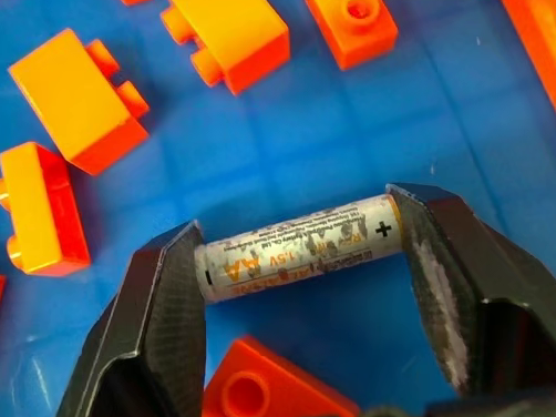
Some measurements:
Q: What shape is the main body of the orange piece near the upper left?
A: It is a rectangular block with round studs sticking out of one side.
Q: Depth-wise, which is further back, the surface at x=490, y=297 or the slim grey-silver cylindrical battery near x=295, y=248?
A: the slim grey-silver cylindrical battery near x=295, y=248
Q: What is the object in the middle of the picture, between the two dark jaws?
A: It is a cylindrical battery with a pale, worn label.
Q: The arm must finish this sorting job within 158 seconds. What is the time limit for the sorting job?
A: The time limit is 158 seconds.
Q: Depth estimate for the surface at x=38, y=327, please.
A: approximately 0.109 m
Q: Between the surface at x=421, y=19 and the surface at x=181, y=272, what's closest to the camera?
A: the surface at x=181, y=272
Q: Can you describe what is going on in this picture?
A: A white-labelled battery lies between two dark gripper jaws over a blue surface. Several orange and red toy bricks with round studs are scattered around it.
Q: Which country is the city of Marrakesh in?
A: Morocco
